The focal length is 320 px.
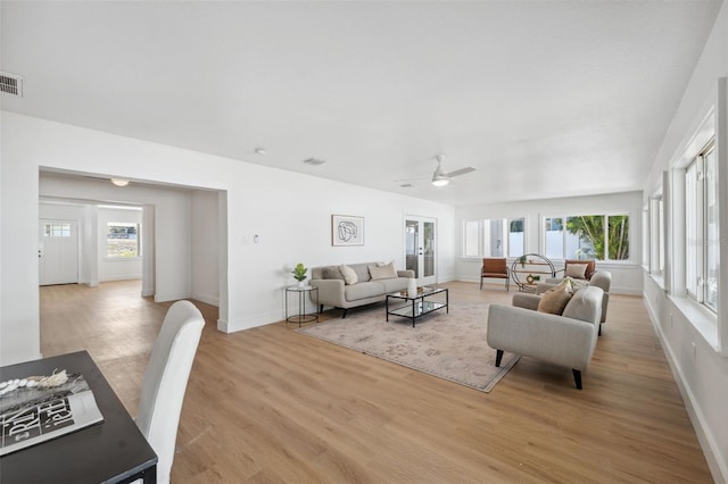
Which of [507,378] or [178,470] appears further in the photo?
[507,378]

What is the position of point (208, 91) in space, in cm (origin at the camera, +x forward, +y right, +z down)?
(248, -122, -118)

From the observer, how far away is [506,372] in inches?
121

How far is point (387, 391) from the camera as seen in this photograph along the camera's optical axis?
2.72 meters

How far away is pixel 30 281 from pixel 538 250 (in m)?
9.87

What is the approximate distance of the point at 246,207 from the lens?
4.73 meters

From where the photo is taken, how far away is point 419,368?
317cm

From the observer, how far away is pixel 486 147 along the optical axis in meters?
3.85

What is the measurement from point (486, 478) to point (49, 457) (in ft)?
6.22

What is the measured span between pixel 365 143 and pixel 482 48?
199 cm

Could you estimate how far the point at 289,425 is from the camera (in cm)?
223

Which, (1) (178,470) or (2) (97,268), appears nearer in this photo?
(1) (178,470)

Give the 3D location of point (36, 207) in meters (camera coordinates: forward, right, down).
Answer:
(2.99, -3.10, -0.33)

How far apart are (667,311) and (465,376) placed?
2444mm

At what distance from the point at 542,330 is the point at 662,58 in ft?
7.04

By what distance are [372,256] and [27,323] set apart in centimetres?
533

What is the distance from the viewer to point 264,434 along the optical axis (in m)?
2.13

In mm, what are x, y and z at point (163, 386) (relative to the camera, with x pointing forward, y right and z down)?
(1164, -741, 535)

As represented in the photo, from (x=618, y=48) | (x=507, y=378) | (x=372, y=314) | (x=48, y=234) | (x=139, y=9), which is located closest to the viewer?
(x=139, y=9)

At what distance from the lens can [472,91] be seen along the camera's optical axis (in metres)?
2.45

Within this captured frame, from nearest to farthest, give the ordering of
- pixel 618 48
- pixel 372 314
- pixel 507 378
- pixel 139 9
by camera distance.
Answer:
pixel 139 9
pixel 618 48
pixel 507 378
pixel 372 314

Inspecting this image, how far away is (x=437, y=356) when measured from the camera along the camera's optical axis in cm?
349

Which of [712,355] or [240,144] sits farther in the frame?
[240,144]
